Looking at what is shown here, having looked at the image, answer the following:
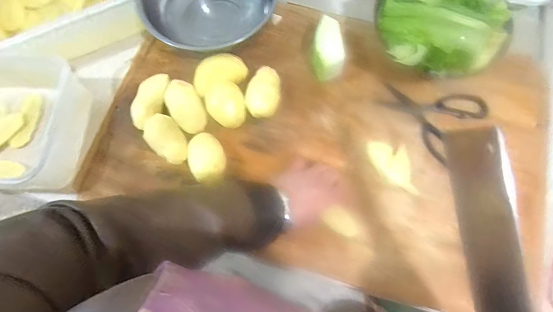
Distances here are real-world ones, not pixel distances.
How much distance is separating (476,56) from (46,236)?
0.538 m

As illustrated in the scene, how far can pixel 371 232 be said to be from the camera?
0.476 meters

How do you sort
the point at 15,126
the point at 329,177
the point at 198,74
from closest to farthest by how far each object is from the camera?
the point at 329,177
the point at 198,74
the point at 15,126

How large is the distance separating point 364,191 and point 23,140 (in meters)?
0.599

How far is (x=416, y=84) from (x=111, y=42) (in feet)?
1.897

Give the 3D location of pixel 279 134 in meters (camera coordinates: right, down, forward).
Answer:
(0.005, -0.036, 0.546)

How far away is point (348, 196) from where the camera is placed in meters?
0.494

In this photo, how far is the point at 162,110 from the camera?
1.711 ft

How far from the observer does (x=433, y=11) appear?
18.23 inches

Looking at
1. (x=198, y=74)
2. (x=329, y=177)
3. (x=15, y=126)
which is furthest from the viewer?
(x=15, y=126)

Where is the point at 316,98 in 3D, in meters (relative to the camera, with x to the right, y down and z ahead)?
(0.066, -0.096, 0.547)

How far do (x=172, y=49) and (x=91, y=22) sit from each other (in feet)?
0.579

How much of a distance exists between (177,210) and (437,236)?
36.7cm

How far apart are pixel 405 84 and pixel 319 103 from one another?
150mm

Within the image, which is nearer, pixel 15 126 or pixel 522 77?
pixel 522 77

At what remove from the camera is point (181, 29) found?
605mm

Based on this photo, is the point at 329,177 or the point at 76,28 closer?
the point at 329,177

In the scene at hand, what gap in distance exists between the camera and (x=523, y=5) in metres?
0.633

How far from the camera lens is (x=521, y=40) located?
0.659m

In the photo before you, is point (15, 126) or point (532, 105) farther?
point (15, 126)

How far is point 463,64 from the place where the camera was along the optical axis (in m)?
0.461

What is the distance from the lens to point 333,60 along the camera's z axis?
518 millimetres

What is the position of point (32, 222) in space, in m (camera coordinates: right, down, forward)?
(-0.171, 0.047, 0.229)
